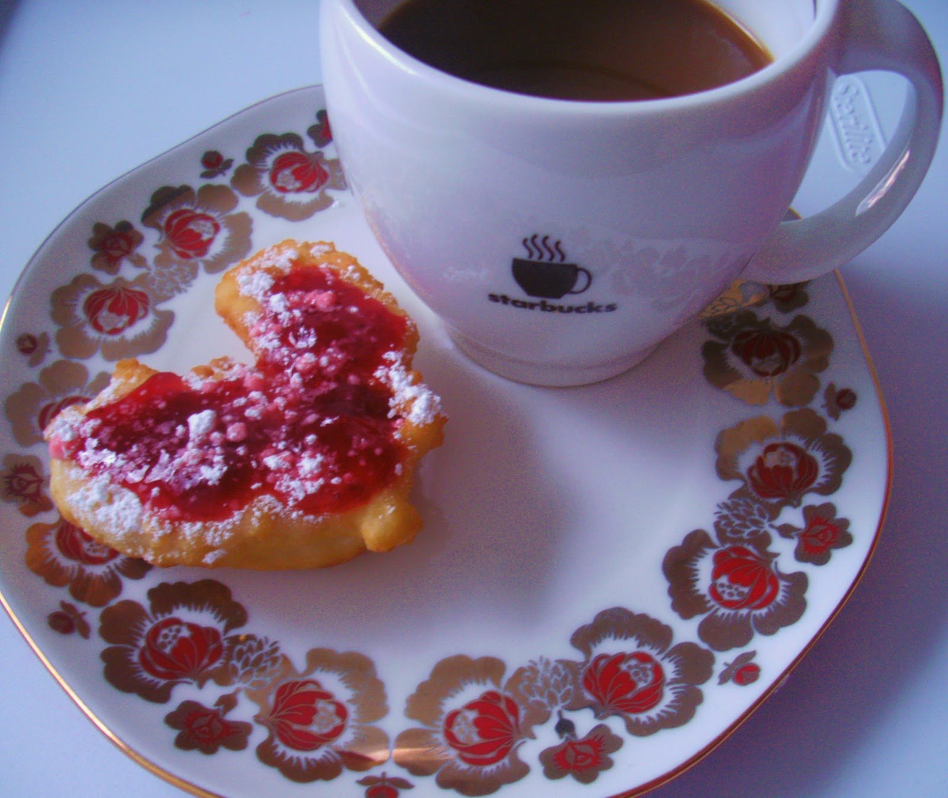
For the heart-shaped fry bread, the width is 7.3cm.
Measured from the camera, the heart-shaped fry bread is 23.0cm away.
